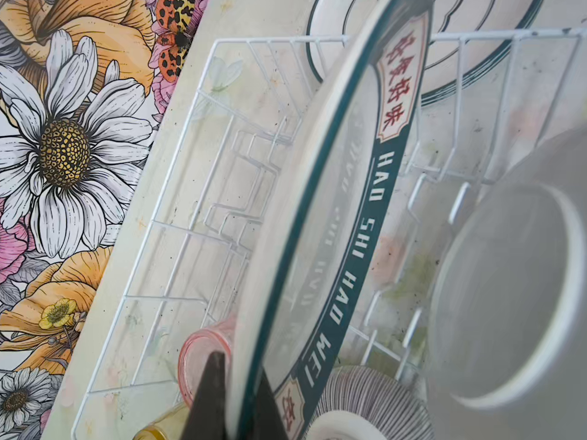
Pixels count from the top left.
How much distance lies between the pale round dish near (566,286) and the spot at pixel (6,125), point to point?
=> The distance is about 55.7 cm.
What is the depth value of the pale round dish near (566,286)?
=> That's 14.0 cm.
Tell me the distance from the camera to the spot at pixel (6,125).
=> Its depth is about 35.1 cm.
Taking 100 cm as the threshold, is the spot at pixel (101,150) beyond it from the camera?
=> No.
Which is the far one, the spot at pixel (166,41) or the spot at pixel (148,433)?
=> The spot at pixel (166,41) is the farther one.
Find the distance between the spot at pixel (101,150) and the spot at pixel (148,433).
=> Around 40.4 cm.
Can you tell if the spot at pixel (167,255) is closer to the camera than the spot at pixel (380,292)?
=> No.
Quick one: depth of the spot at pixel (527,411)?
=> Looks like 14.4 cm.
